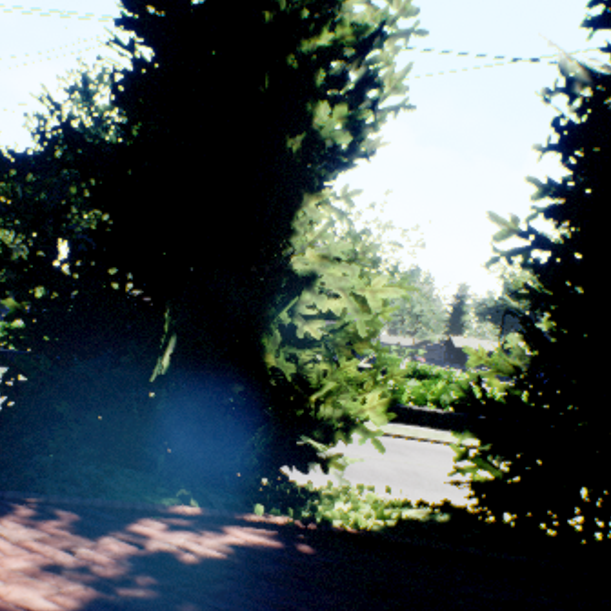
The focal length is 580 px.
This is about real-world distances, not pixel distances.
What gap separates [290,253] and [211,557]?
133 inches

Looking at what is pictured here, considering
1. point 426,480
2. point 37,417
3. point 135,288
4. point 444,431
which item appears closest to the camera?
point 37,417

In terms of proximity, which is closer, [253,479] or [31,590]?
[31,590]

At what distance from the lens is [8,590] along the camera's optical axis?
2.87m

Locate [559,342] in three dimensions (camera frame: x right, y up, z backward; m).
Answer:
(2.98, -0.50, -7.09)

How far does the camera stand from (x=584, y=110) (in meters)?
7.79

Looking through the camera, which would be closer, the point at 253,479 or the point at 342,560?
the point at 342,560

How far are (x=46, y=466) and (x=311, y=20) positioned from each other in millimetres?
5210

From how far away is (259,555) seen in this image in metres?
4.31

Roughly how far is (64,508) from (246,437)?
1984 mm

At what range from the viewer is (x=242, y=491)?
5508 mm

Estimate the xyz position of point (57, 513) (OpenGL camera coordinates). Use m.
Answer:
(-1.90, -1.61, -4.17)

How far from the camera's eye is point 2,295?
20.2 ft

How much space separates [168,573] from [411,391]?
875 inches

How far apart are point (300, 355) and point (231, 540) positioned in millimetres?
2485

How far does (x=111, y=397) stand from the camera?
602 centimetres

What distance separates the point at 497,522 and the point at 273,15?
5.77 m

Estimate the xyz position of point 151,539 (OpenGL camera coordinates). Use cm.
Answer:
(-115, -177, -413)

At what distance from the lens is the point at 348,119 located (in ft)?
21.4

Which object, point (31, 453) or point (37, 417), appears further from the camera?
point (37, 417)

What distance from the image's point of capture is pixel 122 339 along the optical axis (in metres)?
6.51

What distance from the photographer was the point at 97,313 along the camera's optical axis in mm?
6516

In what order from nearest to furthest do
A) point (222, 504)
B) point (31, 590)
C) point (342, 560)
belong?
point (31, 590) < point (342, 560) < point (222, 504)
